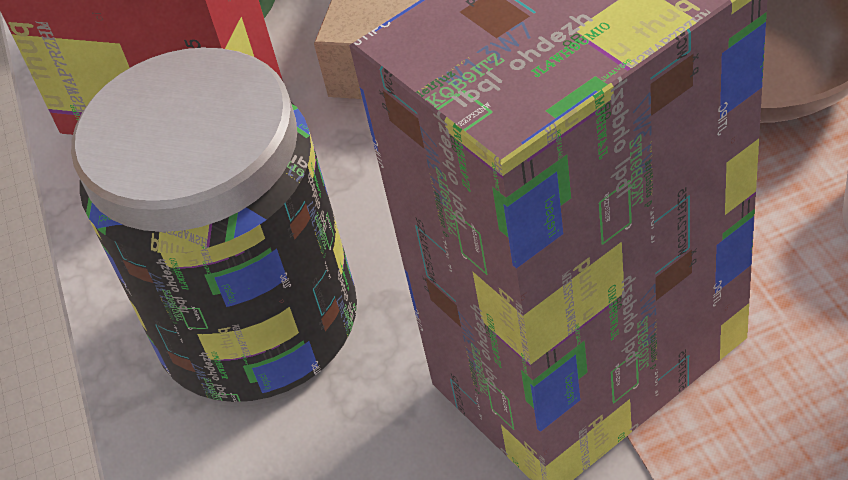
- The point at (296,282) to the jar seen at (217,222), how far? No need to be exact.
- The distance is about 5 cm.
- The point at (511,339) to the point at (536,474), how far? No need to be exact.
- The distance is about 8 cm.
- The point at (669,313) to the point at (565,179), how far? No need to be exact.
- The distance is about 10 cm.
